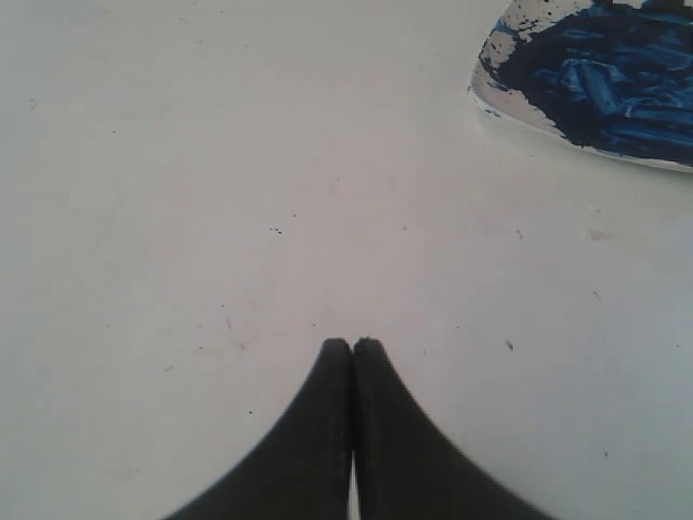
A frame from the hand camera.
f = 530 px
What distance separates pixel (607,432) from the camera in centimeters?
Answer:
21.4
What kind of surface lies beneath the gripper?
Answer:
A pale, scuffed flat surface
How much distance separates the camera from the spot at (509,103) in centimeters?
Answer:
38.4
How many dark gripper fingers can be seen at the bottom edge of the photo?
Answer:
There are two dark gripper fingers.
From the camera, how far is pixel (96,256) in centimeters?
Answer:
29.7
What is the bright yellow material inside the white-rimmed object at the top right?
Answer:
It's dark blue, not yellow
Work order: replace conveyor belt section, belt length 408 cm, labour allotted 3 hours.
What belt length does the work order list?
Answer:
408 cm
